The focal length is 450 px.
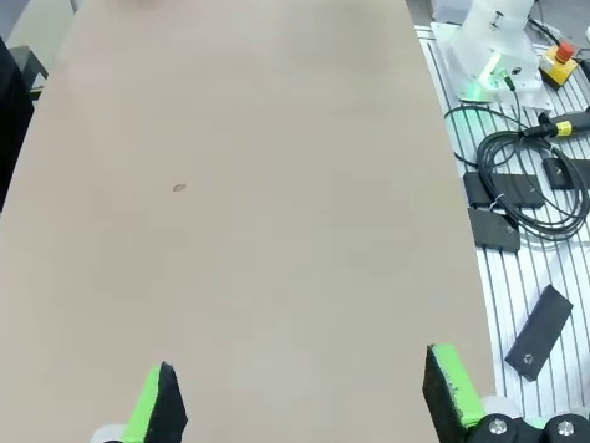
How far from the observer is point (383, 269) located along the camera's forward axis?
1.632 ft

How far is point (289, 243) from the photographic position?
0.50 m

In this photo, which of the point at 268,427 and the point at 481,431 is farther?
the point at 268,427

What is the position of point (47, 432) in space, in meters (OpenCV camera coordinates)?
(-0.258, 0.222, 0.387)

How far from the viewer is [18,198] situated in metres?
0.51

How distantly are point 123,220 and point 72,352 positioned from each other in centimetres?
16.5

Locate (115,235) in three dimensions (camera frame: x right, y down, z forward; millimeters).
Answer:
(-209, 16, 495)

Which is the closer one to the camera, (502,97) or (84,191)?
(84,191)

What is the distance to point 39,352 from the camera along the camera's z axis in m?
0.43

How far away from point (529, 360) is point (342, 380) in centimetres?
33.4

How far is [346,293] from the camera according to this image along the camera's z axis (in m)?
0.48

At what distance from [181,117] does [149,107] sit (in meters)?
0.05

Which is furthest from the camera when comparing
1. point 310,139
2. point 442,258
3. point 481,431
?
point 310,139

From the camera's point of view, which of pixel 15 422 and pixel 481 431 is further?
pixel 15 422

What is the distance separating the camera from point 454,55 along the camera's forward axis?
84.4 centimetres

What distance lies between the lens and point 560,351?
1.984ft

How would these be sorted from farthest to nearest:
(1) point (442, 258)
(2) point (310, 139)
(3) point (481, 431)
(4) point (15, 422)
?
(2) point (310, 139) > (1) point (442, 258) > (4) point (15, 422) > (3) point (481, 431)

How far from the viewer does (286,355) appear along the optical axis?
448 millimetres

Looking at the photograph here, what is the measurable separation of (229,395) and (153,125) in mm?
360

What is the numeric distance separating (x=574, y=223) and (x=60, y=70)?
88.9cm

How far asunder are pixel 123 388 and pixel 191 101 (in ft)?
1.26

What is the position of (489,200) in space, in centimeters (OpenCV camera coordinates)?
(32.6, -3.6, 70.7)

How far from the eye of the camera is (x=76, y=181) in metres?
0.53
